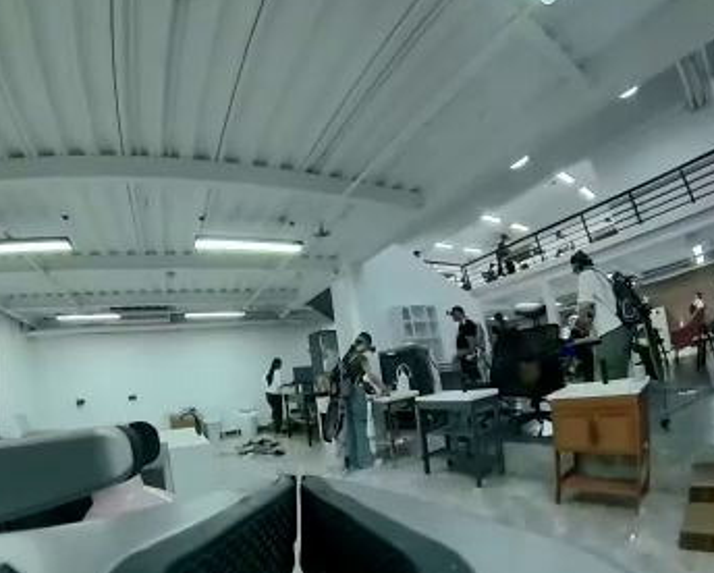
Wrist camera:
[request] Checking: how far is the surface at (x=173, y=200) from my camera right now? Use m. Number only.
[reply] 2.50
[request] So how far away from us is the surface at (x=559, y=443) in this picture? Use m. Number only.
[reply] 1.76
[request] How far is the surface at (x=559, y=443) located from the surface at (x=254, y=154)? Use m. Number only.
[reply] 2.96
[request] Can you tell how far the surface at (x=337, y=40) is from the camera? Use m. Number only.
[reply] 1.54
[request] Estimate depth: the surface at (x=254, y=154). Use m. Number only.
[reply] 2.28
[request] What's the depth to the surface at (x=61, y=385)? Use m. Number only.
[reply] 3.38
